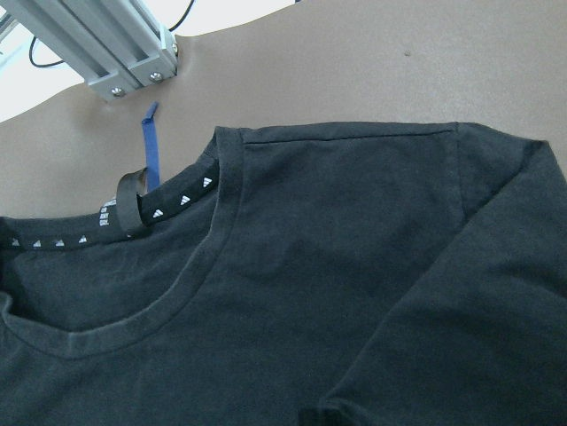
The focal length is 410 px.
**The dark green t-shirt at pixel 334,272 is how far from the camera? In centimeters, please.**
about 22.4 cm

